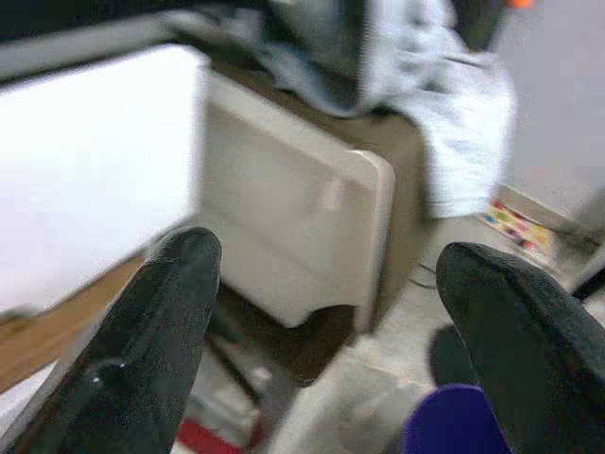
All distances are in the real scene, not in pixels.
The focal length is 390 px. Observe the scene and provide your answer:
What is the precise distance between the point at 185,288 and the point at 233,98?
0.782ft

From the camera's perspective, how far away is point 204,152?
13.34 inches

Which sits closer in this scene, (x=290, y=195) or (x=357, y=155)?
(x=357, y=155)

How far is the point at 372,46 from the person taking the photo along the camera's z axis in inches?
9.63

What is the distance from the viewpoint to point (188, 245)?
87 mm

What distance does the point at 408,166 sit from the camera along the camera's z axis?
284mm

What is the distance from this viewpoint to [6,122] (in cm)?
18.9

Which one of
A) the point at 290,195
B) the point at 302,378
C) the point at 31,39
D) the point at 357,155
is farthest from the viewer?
the point at 302,378

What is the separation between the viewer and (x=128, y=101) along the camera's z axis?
24.1 centimetres

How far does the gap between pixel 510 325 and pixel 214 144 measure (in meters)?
0.294

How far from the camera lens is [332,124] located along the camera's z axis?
0.265 metres

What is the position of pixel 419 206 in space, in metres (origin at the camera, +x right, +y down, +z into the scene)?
(0.097, -0.022, 0.324)

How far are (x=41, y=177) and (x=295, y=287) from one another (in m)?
0.244

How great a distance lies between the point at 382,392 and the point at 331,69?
0.826m

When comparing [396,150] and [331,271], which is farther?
[331,271]

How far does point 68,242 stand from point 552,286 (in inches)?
11.26

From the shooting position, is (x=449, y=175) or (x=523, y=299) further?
(x=449, y=175)

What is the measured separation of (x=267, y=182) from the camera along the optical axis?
0.315 m

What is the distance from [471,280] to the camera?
0.086m

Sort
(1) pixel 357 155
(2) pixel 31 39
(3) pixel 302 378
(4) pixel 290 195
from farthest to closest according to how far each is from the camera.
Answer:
(3) pixel 302 378 → (4) pixel 290 195 → (1) pixel 357 155 → (2) pixel 31 39

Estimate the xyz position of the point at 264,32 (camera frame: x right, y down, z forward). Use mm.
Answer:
(-29, -141, 267)

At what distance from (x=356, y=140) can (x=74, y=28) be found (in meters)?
0.173

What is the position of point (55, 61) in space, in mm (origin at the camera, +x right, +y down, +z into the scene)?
(-136, -94, 205)
